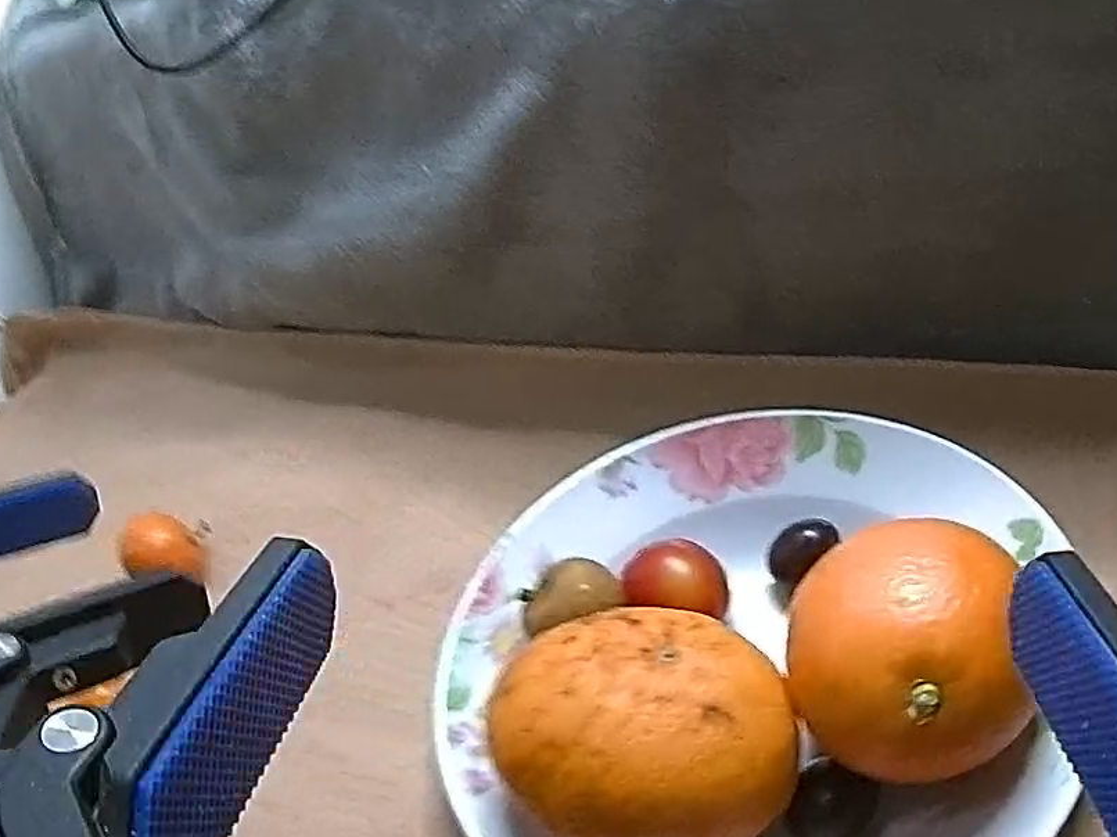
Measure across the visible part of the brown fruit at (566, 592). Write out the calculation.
Real span ≈ 2.7 cm
Opposite edges: (523, 609), (613, 575)
Span in the image = sqrt((613 - 523)^2 + (609 - 575)^2) = 96 px
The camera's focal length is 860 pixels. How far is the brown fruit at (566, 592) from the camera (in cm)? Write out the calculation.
Depth = focal length * real span / span in the image = 860 * 2.7 / 96 = 24.2 cm
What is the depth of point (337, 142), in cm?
31.8
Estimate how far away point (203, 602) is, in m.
0.155
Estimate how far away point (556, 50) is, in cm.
26.3
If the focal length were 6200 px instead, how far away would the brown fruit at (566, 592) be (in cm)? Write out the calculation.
Depth = focal length * real span / span in the image = 6200 * 2.7 / 96 = 174.4 cm
